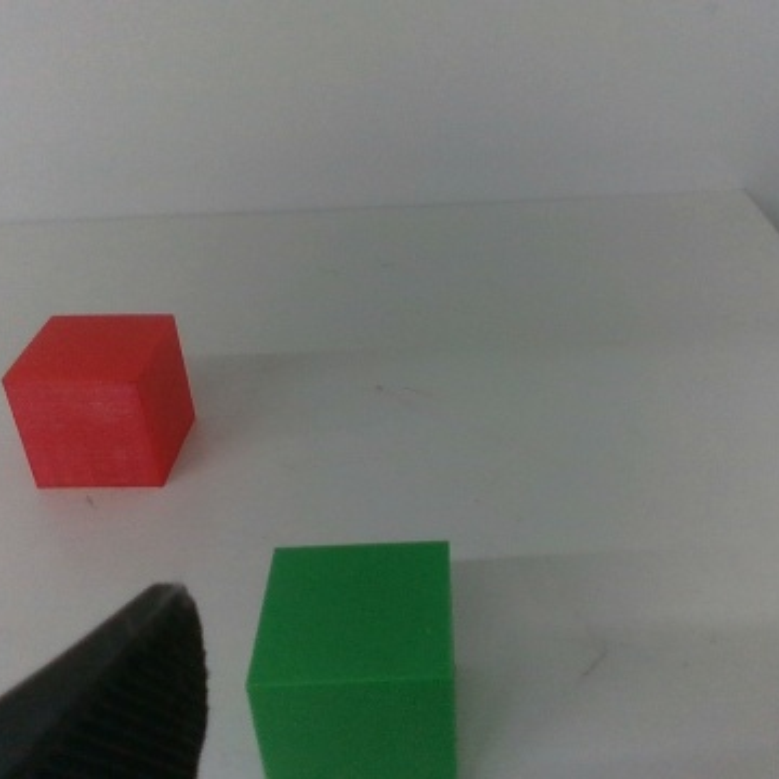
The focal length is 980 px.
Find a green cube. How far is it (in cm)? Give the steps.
Pixel: (351, 671)
Edge pixels: (251, 665), (452, 659)
Apparent span = √((452 − 251)² + (665 − 659)²) = 201 px
Real span ≈ 4.9 cm
Depth = focal length × real span / apparent span = 980 × 4.9 / 201 = 23.9 cm
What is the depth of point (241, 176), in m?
0.613
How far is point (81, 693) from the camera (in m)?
0.088
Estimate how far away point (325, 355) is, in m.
0.475
